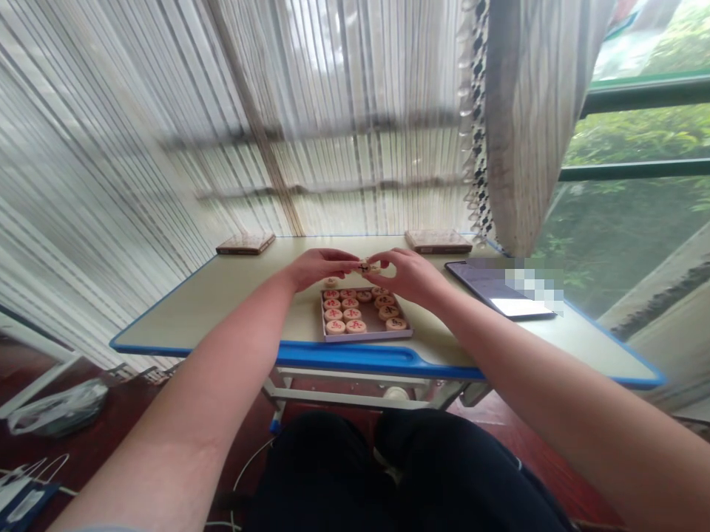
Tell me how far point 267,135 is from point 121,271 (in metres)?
0.607

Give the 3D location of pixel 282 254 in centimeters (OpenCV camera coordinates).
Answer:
(-21.2, -4.2, 64.1)

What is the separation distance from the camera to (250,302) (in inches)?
10.76

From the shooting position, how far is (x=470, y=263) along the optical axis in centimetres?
54.5

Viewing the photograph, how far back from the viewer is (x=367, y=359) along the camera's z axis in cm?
28.9

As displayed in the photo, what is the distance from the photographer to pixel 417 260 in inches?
12.82

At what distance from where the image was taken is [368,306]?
1.288 ft

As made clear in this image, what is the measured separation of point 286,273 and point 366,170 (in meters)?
0.347

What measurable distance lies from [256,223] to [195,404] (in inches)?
21.56

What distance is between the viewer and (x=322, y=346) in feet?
0.972

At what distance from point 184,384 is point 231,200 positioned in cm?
53.4

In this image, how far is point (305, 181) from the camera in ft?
1.629

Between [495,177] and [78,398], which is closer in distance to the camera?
[495,177]

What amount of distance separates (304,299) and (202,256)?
403 mm

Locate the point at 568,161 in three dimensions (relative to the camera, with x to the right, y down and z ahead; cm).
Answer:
(350.6, -231.5, 444.3)

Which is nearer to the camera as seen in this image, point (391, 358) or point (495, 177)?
point (391, 358)

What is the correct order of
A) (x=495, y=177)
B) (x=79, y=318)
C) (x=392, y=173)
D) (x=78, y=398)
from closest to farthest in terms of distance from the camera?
1. (x=495, y=177)
2. (x=392, y=173)
3. (x=79, y=318)
4. (x=78, y=398)

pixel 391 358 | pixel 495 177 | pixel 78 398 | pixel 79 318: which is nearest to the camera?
pixel 391 358

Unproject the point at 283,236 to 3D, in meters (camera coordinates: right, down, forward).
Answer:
(-0.210, -0.114, 0.646)

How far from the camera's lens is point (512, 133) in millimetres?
375

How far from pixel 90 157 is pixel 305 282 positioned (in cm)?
50.6

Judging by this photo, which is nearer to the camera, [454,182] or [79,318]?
[454,182]

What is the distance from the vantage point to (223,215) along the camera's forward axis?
0.583 m
